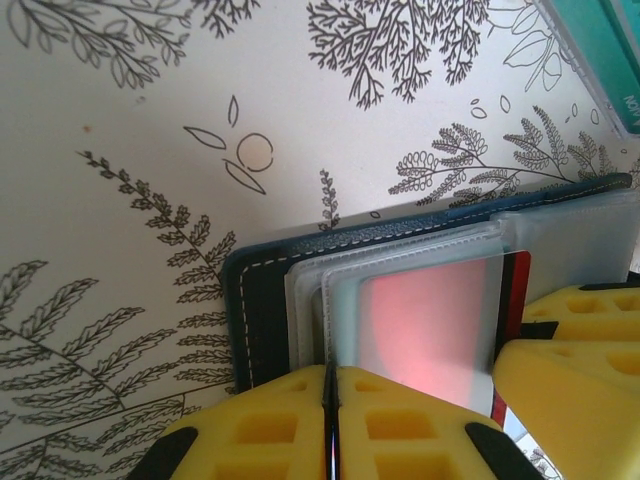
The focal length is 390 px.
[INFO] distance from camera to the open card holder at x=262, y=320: 8.2 cm
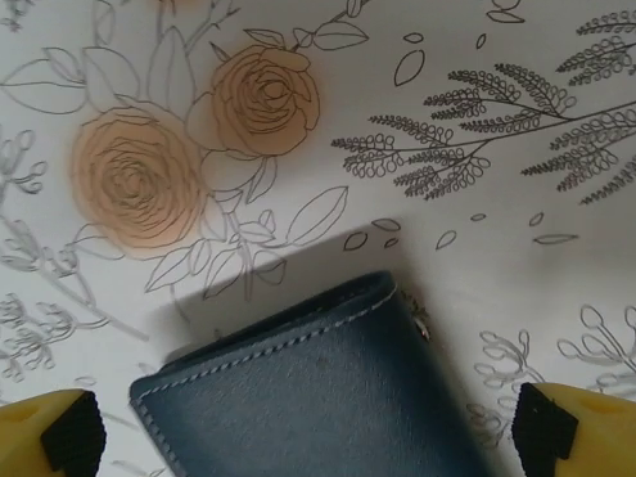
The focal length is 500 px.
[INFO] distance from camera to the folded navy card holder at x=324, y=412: 11.9 cm
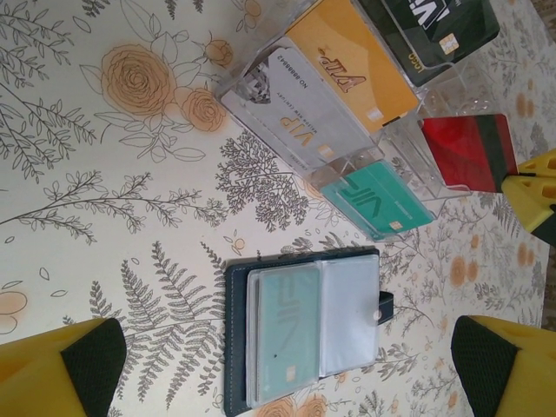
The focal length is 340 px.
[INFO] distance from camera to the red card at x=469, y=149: 24.9 cm
